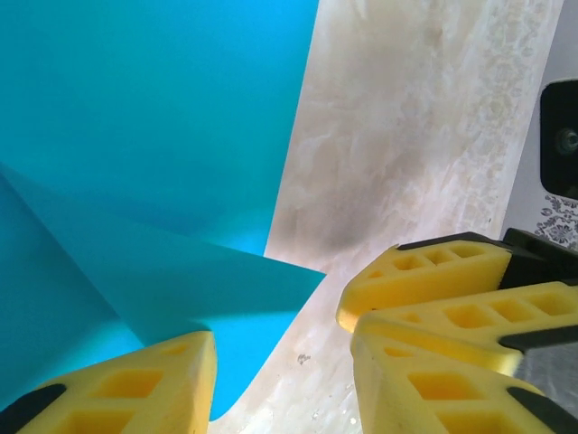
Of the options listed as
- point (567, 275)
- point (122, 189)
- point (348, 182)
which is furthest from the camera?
point (348, 182)

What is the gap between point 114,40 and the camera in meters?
0.078

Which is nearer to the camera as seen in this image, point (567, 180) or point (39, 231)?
point (39, 231)

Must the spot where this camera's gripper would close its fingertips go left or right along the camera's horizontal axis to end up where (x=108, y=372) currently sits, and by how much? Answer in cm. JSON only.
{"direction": "left", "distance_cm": 3.5}

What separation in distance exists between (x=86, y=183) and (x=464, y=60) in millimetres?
254

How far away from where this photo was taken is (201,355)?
80 mm

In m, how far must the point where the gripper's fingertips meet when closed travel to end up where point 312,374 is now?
0.115

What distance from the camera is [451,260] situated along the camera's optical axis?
116 mm

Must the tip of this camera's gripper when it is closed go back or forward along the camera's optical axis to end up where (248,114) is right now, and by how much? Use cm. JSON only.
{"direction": "forward", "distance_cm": 1.9}

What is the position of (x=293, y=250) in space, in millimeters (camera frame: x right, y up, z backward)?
(4, -13, -151)

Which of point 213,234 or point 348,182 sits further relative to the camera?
point 348,182

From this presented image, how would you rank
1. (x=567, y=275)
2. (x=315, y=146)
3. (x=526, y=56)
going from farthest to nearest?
(x=526, y=56), (x=315, y=146), (x=567, y=275)

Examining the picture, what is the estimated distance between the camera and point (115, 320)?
0.316 feet

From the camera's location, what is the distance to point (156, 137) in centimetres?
9.2

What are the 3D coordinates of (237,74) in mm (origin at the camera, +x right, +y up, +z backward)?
(-13, 43, -106)

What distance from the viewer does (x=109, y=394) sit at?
6.8 cm

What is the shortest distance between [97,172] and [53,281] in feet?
0.090

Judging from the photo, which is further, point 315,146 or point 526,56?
point 526,56

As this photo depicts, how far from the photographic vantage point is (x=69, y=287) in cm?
8.5

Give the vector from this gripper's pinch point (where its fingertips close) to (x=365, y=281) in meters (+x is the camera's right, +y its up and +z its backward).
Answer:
(0.025, 0.015, -0.019)

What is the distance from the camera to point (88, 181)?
0.082m

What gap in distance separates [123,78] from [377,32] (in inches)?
4.64

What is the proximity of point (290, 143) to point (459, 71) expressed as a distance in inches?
6.83

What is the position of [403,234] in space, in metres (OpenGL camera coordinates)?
(0.081, -0.010, -0.239)

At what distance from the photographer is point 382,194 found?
20.0cm

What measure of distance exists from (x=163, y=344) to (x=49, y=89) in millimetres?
60

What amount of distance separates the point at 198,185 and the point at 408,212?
0.557 ft
